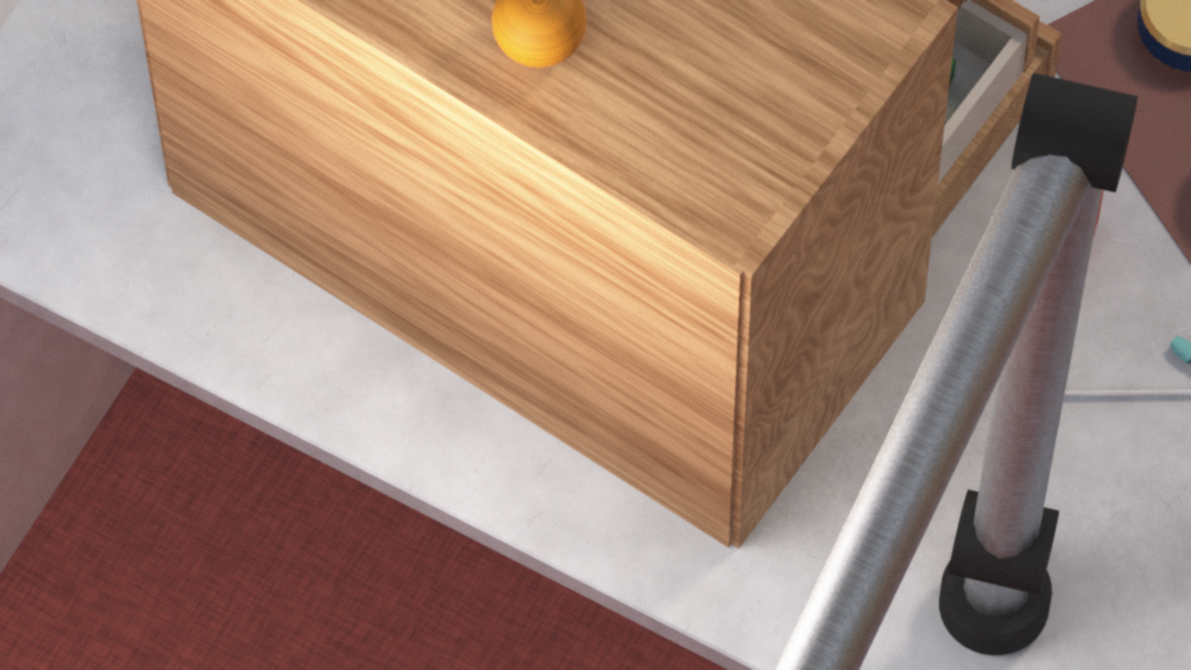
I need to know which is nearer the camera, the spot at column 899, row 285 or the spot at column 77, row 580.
spot at column 899, row 285
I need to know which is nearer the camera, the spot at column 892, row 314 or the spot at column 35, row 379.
spot at column 892, row 314
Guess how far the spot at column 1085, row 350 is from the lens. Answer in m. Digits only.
3.91
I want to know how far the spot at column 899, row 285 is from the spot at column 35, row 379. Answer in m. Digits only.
0.96
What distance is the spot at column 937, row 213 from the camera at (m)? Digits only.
3.91
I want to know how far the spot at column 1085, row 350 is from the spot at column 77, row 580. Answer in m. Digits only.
1.11
